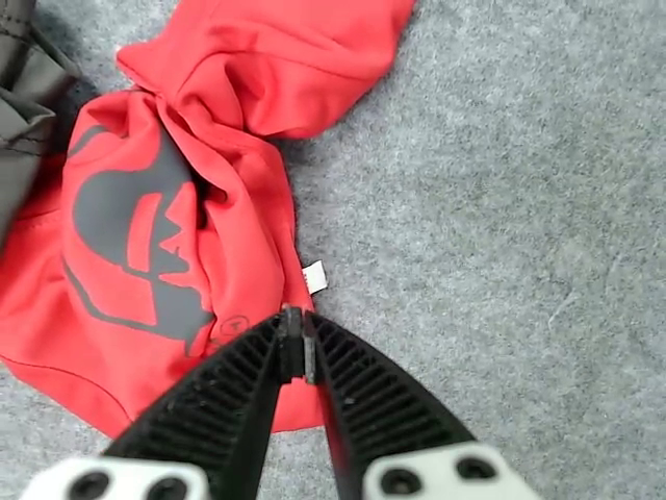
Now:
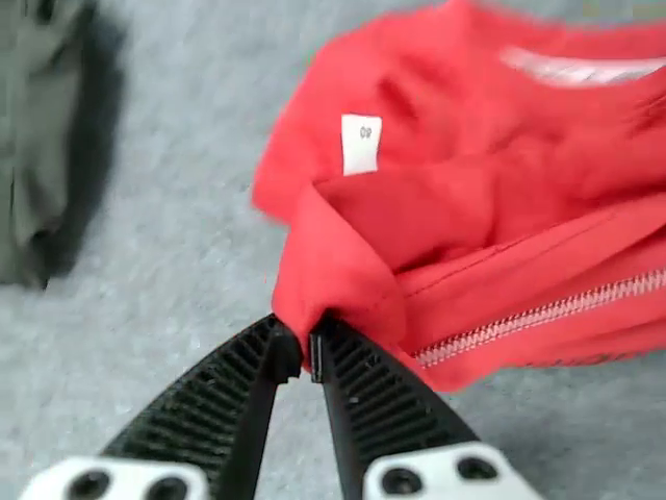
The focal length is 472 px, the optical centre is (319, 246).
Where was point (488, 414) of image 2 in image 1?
out of view
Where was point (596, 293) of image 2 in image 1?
out of view
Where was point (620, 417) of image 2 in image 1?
out of view
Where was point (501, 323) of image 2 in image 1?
out of view
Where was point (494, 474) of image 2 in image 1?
on the gripper
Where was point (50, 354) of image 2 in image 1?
out of view
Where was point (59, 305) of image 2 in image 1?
out of view
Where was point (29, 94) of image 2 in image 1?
out of view
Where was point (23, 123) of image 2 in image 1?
out of view
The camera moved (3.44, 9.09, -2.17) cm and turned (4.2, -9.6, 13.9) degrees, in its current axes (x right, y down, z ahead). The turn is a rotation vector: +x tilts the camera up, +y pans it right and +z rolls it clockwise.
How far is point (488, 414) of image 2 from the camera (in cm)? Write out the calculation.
Same point in image 1: out of view, so can't triangulate
Depth by eye ≈ 26.3 cm
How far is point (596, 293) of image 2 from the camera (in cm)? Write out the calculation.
Same point in image 1: out of view, so can't triangulate
Depth by eye ≈ 17.0 cm
